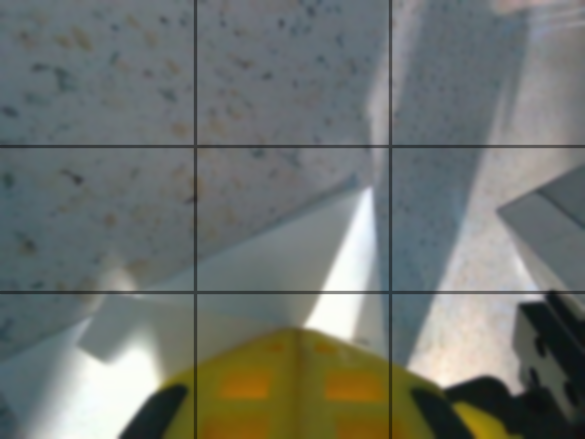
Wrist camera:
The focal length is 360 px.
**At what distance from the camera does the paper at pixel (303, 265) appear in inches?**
3.8

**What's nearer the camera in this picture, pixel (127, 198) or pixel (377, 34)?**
pixel (127, 198)

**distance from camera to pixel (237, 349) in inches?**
3.1

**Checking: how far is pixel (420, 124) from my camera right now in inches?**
5.4

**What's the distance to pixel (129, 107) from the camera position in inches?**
2.5

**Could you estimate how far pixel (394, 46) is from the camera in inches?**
4.7

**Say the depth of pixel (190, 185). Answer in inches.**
2.9

